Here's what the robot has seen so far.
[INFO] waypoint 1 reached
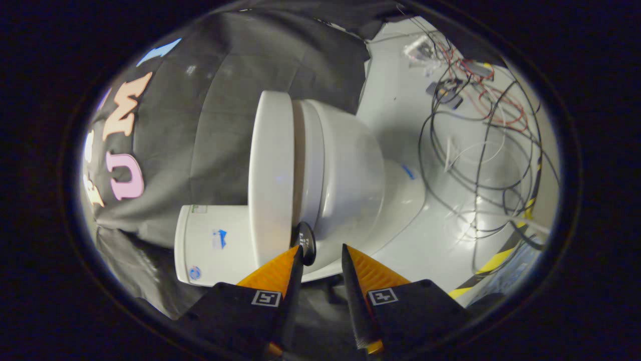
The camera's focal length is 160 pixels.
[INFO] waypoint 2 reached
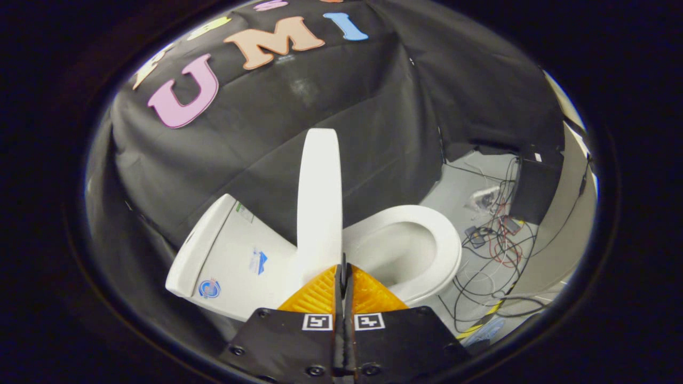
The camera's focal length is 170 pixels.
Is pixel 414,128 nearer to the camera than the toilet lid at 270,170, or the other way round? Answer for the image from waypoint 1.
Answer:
the toilet lid at 270,170
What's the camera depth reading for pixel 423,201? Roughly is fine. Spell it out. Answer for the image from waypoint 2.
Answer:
one hundred two centimetres
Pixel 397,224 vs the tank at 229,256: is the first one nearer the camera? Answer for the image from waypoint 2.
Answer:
no
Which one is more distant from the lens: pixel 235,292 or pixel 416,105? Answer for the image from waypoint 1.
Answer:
pixel 416,105
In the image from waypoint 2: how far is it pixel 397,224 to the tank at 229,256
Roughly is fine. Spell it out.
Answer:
forty-four centimetres
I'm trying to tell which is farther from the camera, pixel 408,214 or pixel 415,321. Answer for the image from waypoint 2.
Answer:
pixel 408,214
